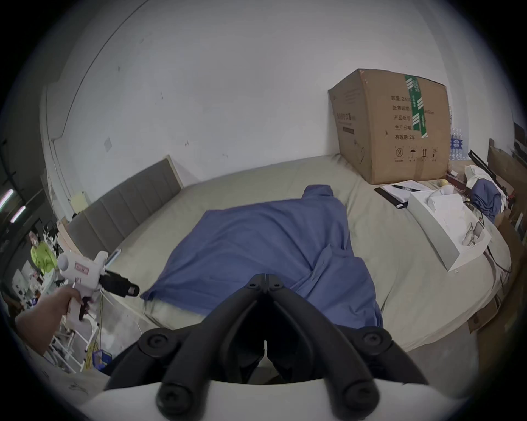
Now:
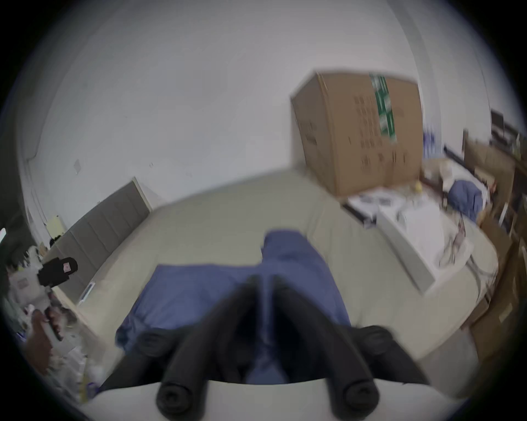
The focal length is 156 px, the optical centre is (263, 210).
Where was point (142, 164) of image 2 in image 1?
[177, 142]
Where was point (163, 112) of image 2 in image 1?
[202, 94]
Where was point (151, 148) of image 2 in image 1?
[188, 128]
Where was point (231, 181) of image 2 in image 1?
[266, 164]
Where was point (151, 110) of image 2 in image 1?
[189, 91]
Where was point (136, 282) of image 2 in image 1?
[165, 248]
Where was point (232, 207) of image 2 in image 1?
[268, 187]
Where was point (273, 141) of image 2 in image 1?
[310, 129]
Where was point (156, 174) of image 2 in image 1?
[191, 153]
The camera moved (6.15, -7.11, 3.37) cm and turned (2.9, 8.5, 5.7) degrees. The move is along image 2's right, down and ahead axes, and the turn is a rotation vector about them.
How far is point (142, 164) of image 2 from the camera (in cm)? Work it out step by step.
Same point in image 1: (177, 142)
Lens distortion: too large to triangulate
Depth by eye ≈ 113.5 cm
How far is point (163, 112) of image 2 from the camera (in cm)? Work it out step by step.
Same point in image 1: (202, 94)
Lens distortion: too large to triangulate
Depth by eye ≈ 92.6 cm
